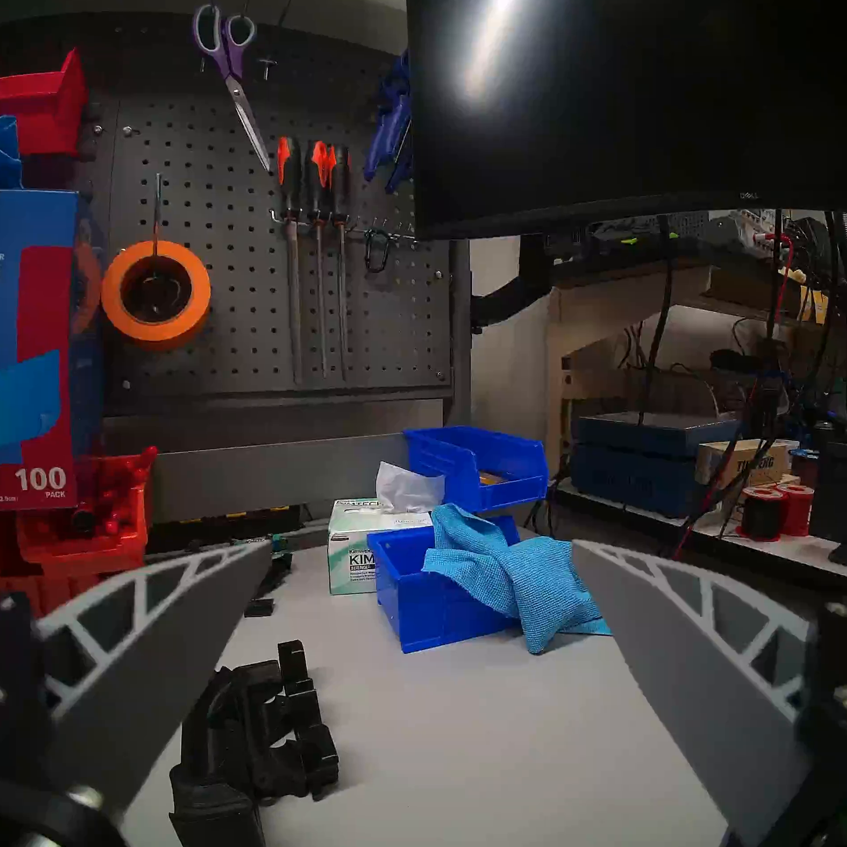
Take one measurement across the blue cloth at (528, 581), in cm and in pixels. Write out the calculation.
True size ≈ 20.4 cm
Edges: (435, 509), (596, 633)
Size in pixels = √((596 − 435)² + (633 − 509)²) = 203 px
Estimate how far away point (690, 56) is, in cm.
28.3
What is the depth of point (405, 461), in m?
0.625
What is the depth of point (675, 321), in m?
1.154
